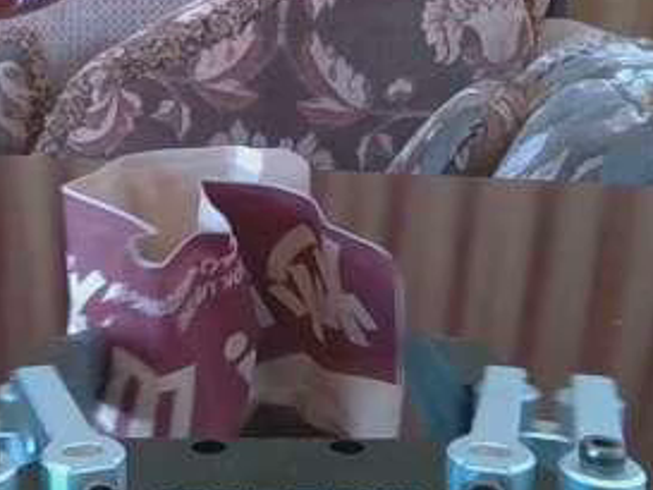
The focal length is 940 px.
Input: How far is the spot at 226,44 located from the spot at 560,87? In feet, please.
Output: 1.5ft
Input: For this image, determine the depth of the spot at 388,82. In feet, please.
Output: 4.3ft
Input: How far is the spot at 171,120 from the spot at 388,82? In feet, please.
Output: 1.0ft
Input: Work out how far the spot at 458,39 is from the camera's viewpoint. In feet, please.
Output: 4.3ft
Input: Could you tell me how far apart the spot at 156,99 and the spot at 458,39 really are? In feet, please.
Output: 1.4ft
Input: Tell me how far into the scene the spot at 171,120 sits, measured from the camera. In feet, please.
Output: 4.3ft
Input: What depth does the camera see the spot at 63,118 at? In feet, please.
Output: 4.3ft
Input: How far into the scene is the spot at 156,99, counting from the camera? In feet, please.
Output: 4.3ft
